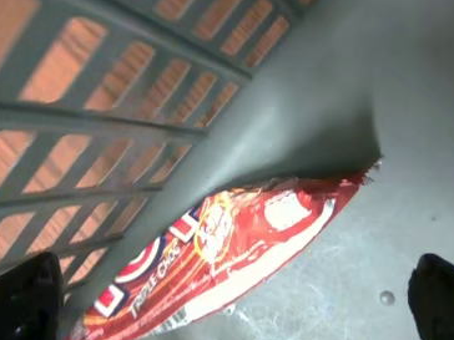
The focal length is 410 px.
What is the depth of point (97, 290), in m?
0.20
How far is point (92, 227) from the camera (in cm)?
18.0
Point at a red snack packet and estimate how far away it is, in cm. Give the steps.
Location: (236, 238)
Opposite edges: (180, 219), (239, 297)
Apparent span = sqrt((239 - 180)**2 + (297 - 219)**2) = 98 px
Real span ~ 4.7 cm
Depth = focal length * real span / apparent span = 410 * 4.7 / 98 = 19.7 cm
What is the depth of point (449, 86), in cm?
17.6
